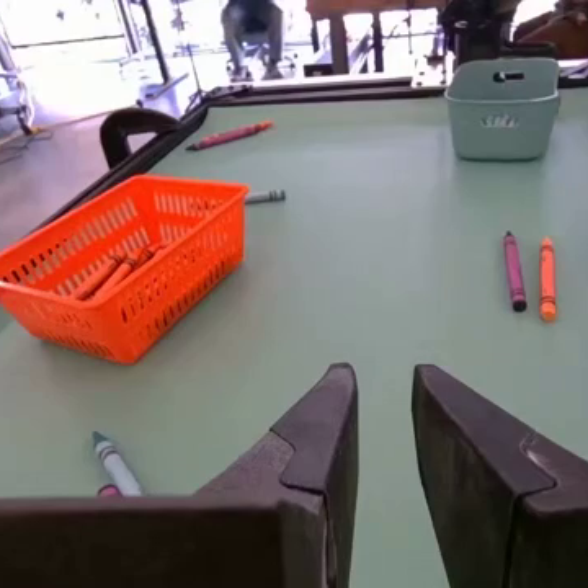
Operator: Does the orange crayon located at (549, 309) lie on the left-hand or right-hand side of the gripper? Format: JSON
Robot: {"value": "right"}
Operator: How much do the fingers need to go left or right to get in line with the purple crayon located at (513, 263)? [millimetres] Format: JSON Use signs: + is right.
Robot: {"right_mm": 115}
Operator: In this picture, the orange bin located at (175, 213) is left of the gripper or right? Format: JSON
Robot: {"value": "left"}
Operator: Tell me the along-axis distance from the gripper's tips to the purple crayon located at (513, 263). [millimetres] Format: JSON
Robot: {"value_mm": 264}
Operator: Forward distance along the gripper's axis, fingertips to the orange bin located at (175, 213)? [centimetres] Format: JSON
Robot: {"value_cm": 34.1}
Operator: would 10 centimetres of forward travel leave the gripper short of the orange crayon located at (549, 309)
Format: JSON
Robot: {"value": true}
